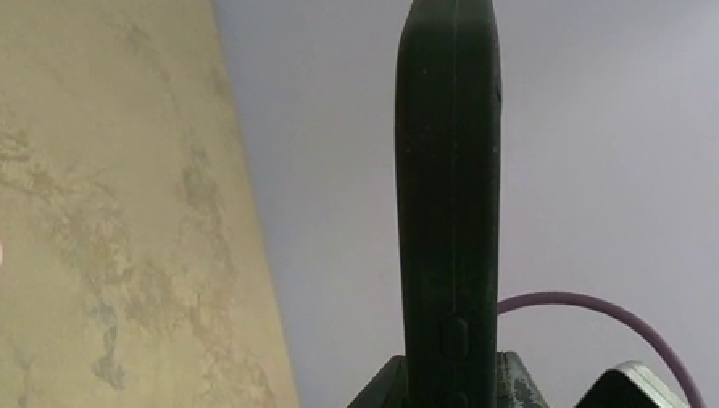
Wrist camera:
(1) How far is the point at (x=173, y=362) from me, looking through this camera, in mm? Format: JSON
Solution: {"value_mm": 550}
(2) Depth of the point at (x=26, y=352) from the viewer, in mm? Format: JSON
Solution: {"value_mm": 401}
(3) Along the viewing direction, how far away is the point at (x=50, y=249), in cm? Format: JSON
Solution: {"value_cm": 44.9}
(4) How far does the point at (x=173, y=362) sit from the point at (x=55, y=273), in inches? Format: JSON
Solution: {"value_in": 5.3}
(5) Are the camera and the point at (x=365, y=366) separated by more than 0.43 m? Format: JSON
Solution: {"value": true}
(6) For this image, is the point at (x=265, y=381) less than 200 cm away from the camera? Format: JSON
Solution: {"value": true}
